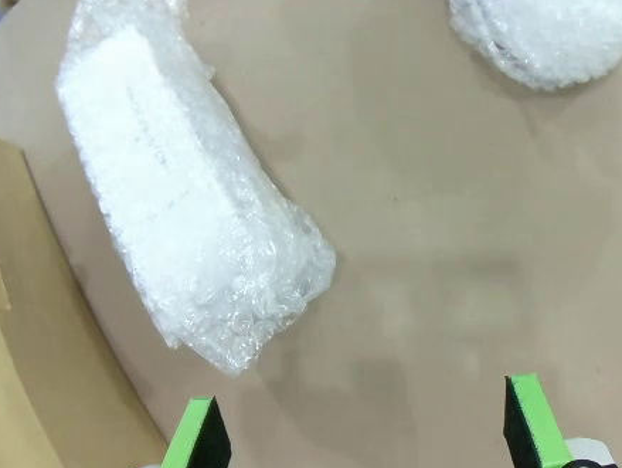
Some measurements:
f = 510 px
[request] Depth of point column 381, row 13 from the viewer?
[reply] 26.6cm
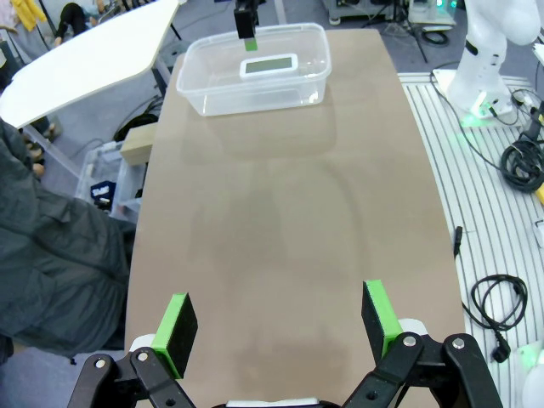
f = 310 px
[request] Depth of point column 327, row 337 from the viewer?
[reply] 45.3cm
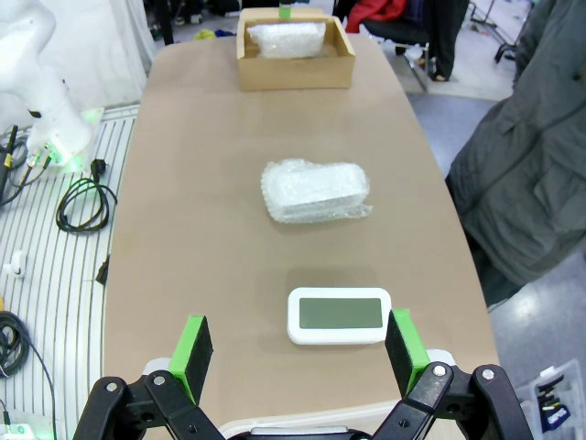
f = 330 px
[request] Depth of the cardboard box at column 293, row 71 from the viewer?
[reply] 63.8cm
